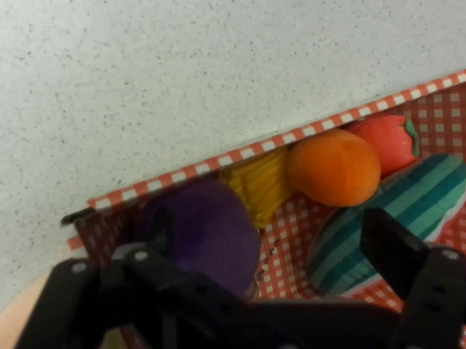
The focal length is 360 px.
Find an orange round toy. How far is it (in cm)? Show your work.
Location: (333, 165)
Edges: (293, 146), (376, 188)
Size in the image = √((376 - 293)² + (188 - 146)²) = 93 px
Real size ≈ 5.5 cm
Depth = focal length × real size / size in the image = 360 × 5.5 / 93 = 21.3 cm
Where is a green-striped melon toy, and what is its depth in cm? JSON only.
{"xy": [421, 194], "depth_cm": 21.2}
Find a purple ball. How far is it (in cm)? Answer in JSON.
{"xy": [214, 241], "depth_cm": 18.0}
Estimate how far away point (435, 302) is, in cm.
8.7
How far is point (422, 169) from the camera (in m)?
0.221
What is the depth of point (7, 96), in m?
0.203
